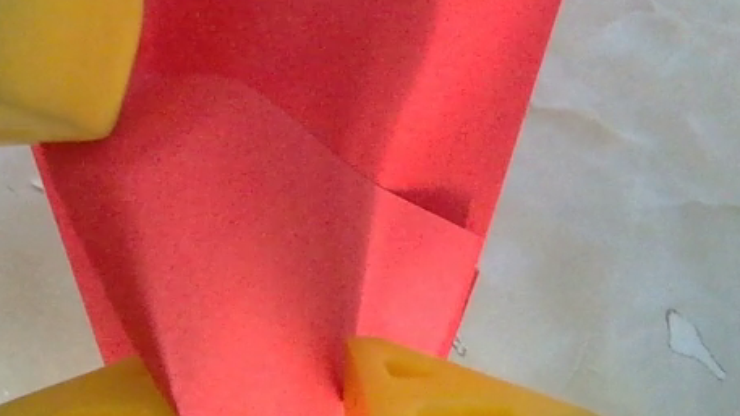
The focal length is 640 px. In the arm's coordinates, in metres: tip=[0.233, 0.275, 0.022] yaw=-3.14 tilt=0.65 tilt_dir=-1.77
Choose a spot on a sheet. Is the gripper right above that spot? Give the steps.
Sheet: at (280, 269)
Where the gripper would land: (284, 368)
Offset right in the picture ≈ 0.000 m
Offset up in the picture ≈ 0.014 m
Picture right, in the arm's axes = (cos(yaw), sin(yaw)) = (cos(-3.14), sin(-3.14)) = (-1.000, -0.002)
Picture up, in the arm's axes = (-sin(yaw), cos(yaw)) = (0.002, -1.000)
Move = offset right · picture right + offset up · picture up = 0.000 · (-1.000, -0.002) + 0.014 · (0.002, -1.000) = (0.000, -0.014) m
New position = tip + move = (0.233, 0.275) + (0.000, -0.014) = (0.233, 0.261) m
Distance to move = √(0.000² + (-0.014)²) = 0.014 m
Lined up (within 0.02 m)? 0.014 < 0.02, so yes
